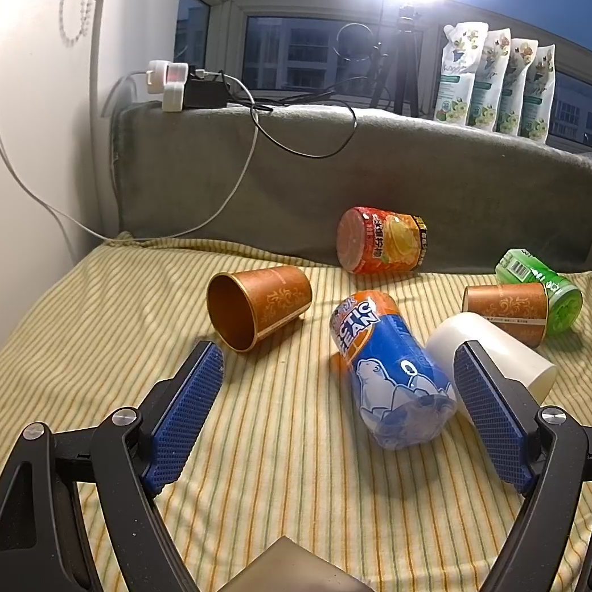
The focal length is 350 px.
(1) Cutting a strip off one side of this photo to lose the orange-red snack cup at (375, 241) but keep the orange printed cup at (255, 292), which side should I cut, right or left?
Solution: Right.
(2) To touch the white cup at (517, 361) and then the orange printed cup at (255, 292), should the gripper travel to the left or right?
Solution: Left.
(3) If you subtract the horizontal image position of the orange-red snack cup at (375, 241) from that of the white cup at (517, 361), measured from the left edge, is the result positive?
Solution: Yes.
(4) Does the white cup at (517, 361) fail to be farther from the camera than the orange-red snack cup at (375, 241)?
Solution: Yes.
